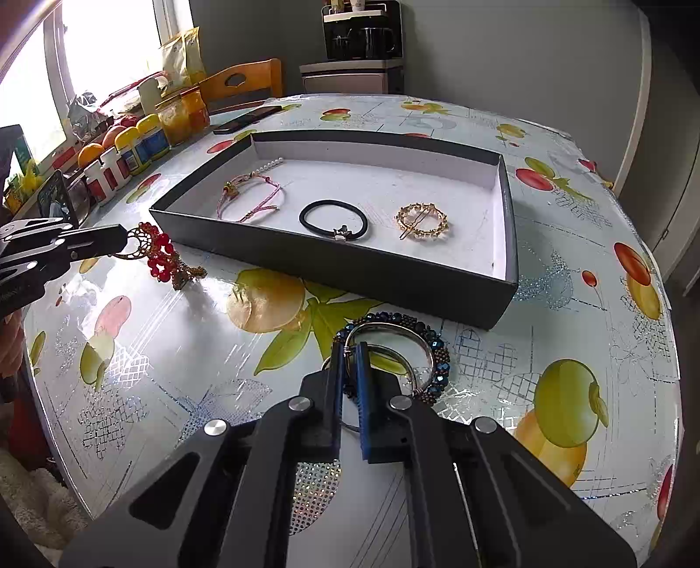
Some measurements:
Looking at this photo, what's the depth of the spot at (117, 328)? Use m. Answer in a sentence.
The distance between the lens and the spot at (117, 328) is 0.163 m.
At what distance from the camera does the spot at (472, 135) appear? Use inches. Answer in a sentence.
The estimated depth of the spot at (472, 135) from the camera is 13.1 in.
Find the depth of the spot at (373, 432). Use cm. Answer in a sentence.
The spot at (373, 432) has a depth from the camera of 7.0 cm.
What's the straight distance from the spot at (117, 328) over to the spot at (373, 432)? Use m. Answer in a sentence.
The distance from the spot at (117, 328) to the spot at (373, 432) is 0.221 m.
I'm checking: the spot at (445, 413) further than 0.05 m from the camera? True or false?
True.
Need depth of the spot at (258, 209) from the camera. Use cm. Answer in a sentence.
The z-distance from the camera to the spot at (258, 209) is 22.2 cm.
